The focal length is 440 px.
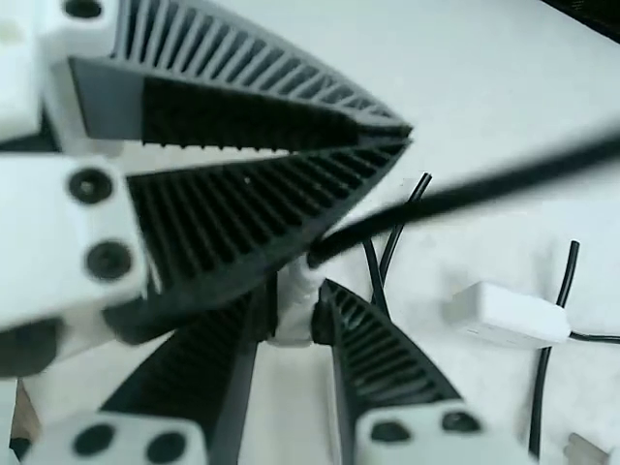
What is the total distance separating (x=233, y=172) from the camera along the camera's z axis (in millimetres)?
80

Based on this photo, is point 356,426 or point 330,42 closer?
point 356,426

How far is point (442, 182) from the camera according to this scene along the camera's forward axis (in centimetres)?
30.2

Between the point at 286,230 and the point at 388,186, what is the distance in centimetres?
23.1

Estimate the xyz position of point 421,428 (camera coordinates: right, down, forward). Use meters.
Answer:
(0.017, 0.032, 0.072)

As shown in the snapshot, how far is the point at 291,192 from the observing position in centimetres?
8.2

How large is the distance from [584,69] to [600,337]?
26.6 centimetres

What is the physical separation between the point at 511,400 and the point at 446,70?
10.66 inches

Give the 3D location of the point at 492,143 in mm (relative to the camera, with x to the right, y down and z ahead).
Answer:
(130, -67, 328)

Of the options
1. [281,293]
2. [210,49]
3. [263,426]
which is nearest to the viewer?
[210,49]

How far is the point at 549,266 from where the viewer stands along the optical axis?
27.2 cm

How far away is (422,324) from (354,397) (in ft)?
0.557

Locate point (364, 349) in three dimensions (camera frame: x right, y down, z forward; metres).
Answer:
(0.010, 0.027, 0.100)

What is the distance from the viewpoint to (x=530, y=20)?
43.3cm

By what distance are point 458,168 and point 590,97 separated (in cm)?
15.8

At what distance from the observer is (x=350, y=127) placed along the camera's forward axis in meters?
0.094

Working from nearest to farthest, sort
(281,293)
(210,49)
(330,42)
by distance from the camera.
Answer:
(210,49), (281,293), (330,42)

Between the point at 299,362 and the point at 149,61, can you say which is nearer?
the point at 149,61

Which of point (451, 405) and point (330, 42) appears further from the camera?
point (330, 42)

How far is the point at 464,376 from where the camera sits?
231 millimetres

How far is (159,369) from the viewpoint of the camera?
0.092m

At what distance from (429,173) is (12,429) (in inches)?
10.76

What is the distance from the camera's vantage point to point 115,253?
0.060 m
